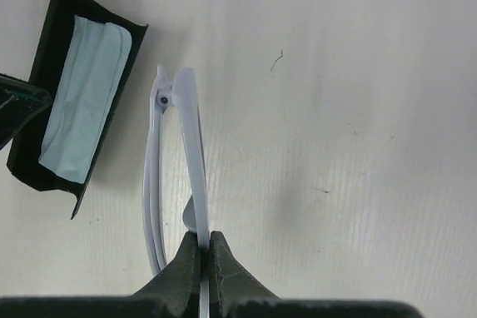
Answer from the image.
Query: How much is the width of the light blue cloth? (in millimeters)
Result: Roughly 48 mm
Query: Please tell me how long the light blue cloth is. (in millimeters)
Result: Roughly 140 mm
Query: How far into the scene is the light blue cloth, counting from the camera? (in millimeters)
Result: Roughly 276 mm
